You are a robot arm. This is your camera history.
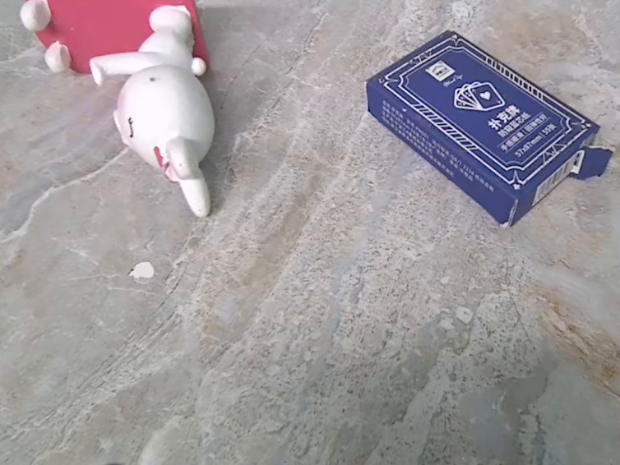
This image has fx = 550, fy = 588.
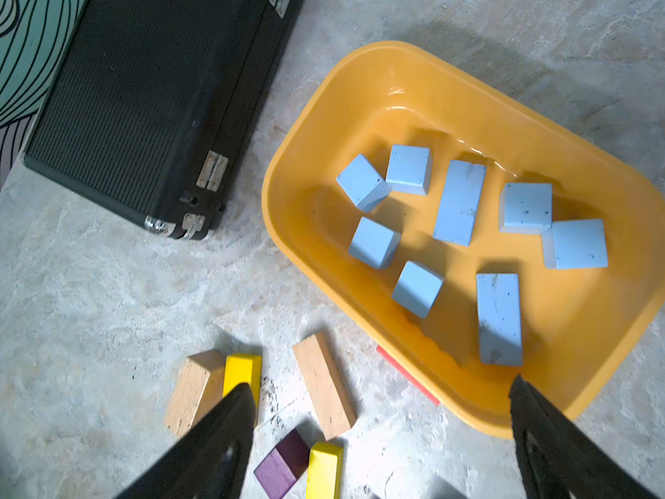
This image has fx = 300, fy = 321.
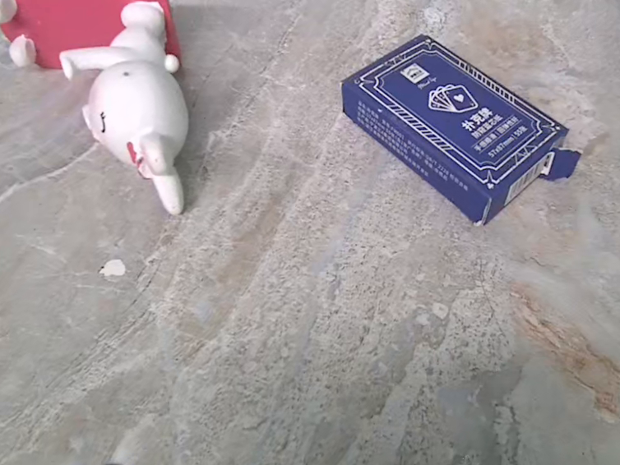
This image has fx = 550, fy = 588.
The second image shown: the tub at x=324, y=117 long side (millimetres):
245
